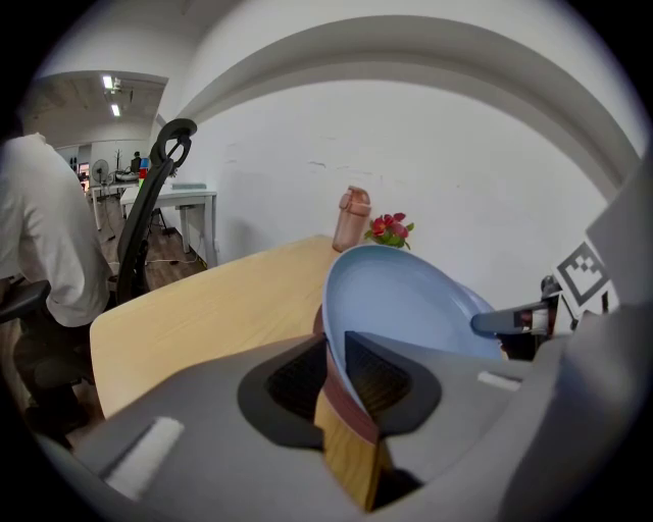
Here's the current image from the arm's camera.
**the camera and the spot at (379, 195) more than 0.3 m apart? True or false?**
true

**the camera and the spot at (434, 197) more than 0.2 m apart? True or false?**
true

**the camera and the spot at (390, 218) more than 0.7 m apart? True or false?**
false

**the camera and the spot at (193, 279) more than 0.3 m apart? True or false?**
false

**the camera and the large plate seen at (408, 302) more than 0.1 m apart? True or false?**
true

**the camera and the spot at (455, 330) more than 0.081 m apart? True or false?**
true

